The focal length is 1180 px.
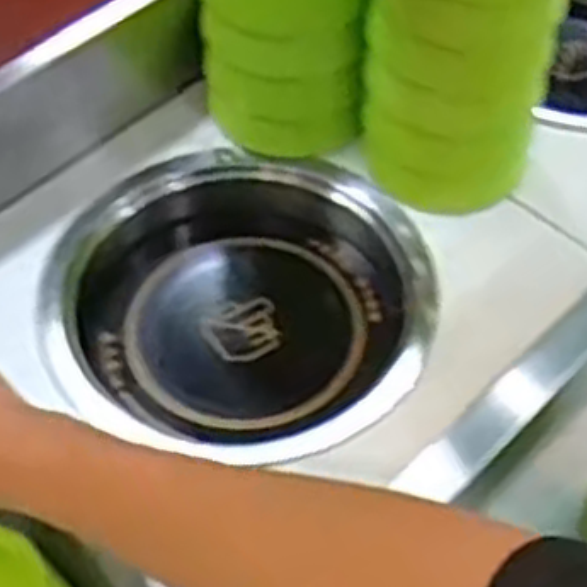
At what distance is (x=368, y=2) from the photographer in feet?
2.236

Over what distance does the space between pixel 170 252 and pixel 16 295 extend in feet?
0.319

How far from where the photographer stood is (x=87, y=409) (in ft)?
2.172

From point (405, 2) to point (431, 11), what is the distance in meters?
0.016

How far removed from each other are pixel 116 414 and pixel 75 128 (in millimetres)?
485

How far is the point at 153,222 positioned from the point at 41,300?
0.080 m

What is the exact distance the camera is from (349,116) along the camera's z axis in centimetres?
75.6

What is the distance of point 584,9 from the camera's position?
36.47 inches

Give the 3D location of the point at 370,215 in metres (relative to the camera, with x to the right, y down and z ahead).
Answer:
(0.048, -0.049, 0.738)

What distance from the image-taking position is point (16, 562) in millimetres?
528

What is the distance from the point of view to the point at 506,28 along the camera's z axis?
650 millimetres

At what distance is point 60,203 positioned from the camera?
31.23 inches

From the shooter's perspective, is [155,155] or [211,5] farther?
[155,155]

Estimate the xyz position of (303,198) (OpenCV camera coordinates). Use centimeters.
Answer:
(0.7, -5.9, 73.6)

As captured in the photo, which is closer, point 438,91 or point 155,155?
point 438,91

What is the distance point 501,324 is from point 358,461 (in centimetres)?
14.0

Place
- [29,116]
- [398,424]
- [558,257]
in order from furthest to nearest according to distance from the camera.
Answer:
[29,116] → [558,257] → [398,424]

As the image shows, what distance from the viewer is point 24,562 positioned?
528 mm

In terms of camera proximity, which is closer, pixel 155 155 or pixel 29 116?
pixel 155 155

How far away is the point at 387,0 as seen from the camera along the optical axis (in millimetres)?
655

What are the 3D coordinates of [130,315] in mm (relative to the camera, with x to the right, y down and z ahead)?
(-100, 14, 738)

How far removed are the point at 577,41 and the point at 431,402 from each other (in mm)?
369

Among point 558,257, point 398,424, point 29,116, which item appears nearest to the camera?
point 398,424
